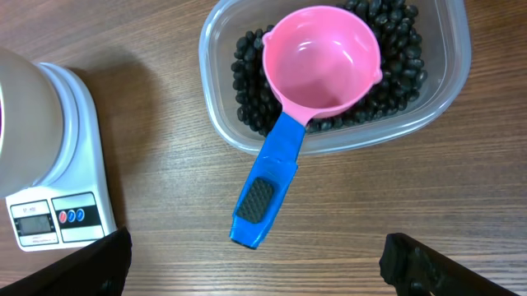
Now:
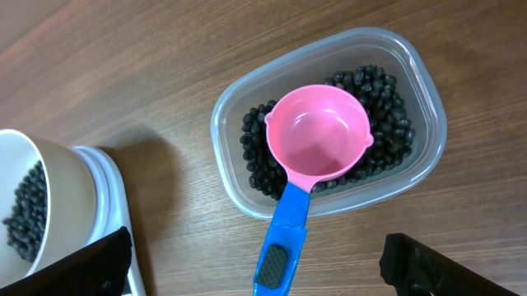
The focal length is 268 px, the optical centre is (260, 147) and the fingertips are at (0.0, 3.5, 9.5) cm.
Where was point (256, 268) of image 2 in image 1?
[237, 203]
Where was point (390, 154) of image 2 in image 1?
[395, 97]
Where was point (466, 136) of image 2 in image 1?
[475, 89]
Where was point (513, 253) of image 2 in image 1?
[495, 211]
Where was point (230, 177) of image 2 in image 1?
[217, 106]
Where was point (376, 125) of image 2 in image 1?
[385, 63]
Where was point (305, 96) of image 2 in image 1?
[311, 20]
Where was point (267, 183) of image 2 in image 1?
[256, 118]
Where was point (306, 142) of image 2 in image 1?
[305, 76]
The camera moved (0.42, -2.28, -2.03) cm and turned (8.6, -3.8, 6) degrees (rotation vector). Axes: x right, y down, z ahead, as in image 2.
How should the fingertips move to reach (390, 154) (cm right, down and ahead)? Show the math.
Same point in image 1: (395, 97)
Lens distortion: small
Without the rotation = (395, 97) rotated by (-8.6, 3.8, -6) degrees = (411, 122)
Parallax in y = 122 − 154 = -32 px
Pixels from centre = 122 − 147 = -25 px
Depth = (focal length × move down − pixels from centre × move ahead) ÷ parallax = (268 × (-2.28) − (-25) × (-2.03)) ÷ (-32) = (-611.04 − 50.75) ÷ (-32) = -661.79 ÷ (-32) = 20.7 cm
Right of the camera = (x − centre x) × depth ÷ focal length = (390 − 260) × 20.7 ÷ 268 = 10.0 cm
Down from the camera = (y − centre y) × depth ÷ focal length = (154 − 147) × 20.7 ÷ 268 = 0.5 cm
From the fingertips = (right, down, depth) − fingertips = (10.0, 0.5, 20.7) − (0.0, 3.5, 9.5) = (10.0, -3.0, 11.2) cm
Would the fingertips close on that exact spot? no
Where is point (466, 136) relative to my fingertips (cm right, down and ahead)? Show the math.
Same point in image 1: (475, 89)
Lens distortion: small
Without the rotation = (475, 89) rotated by (-8.6, 3.8, -6) degrees = (494, 104)
Parallax in y = 104 − 136 = -32 px
Pixels from centre = 104 − 147 = -43 px
Depth = (focal length × move down − pixels from centre × move ahead) ÷ parallax = (268 × (-2.28) − (-43) × (-2.03)) ÷ (-32) = (-611.04 − 87.29) ÷ (-32) = -698.33 ÷ (-32) = 21.8 cm
Right of the camera ≈ 17.0 cm
Down from the camera ≈ -0.9 cm
From the fingertips = (right, down, depth) − fingertips = (17.0, -0.9, 21.8) − (0.0, 3.5, 9.5) = (17.0, -4.4, 12.3) cm
Would the fingertips close on that exact spot? no
